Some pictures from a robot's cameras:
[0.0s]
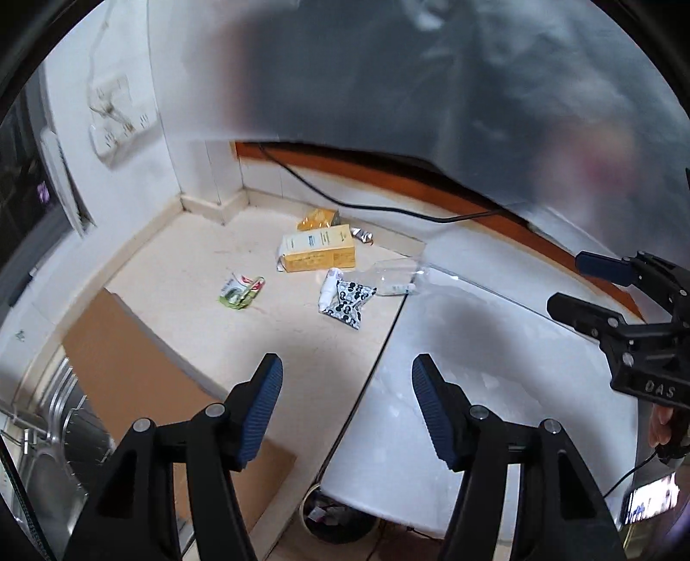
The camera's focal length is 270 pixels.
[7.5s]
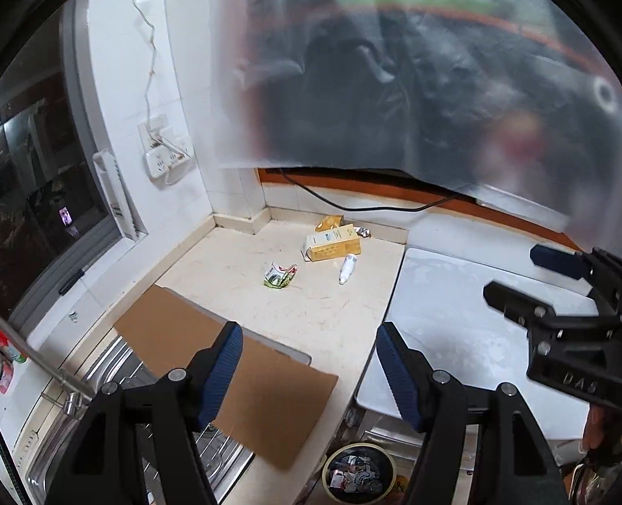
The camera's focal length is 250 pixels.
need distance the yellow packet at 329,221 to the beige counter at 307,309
~23.5 cm
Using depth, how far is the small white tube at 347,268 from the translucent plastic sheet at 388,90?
~35.8 cm
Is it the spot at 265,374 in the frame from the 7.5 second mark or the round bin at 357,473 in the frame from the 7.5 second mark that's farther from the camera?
The round bin at 357,473 in the frame from the 7.5 second mark
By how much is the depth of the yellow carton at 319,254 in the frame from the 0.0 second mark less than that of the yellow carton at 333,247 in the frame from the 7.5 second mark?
13.8 cm
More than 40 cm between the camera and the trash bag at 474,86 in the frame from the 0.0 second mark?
No
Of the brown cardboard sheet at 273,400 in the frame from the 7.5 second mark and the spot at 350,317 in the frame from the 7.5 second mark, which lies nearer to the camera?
The brown cardboard sheet at 273,400 in the frame from the 7.5 second mark
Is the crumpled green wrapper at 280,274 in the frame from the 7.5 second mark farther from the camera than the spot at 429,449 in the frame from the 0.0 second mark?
Yes
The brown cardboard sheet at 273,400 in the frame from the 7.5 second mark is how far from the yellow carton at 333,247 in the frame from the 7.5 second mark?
~34.4 cm
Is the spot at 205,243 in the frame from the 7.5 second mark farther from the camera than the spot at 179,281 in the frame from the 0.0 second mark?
Yes
